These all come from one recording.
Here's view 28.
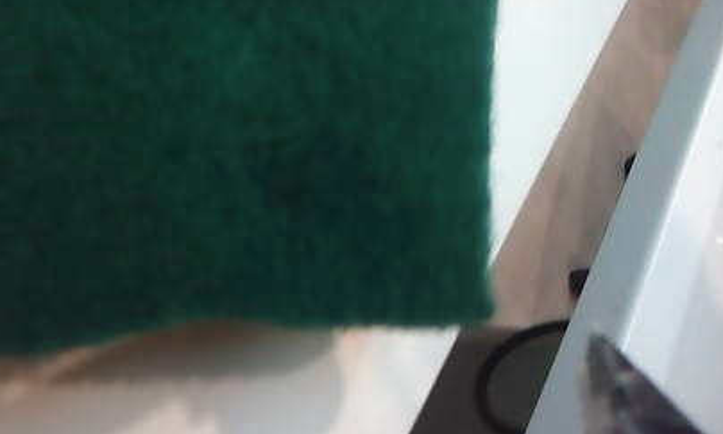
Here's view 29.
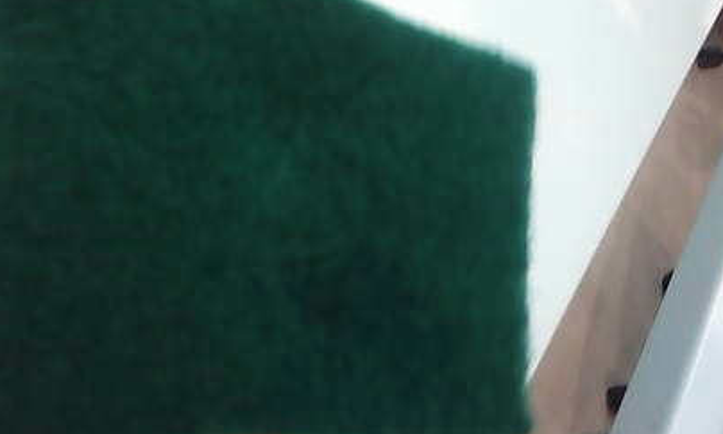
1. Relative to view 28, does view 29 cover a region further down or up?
Up.
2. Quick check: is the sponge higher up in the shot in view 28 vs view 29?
Yes.
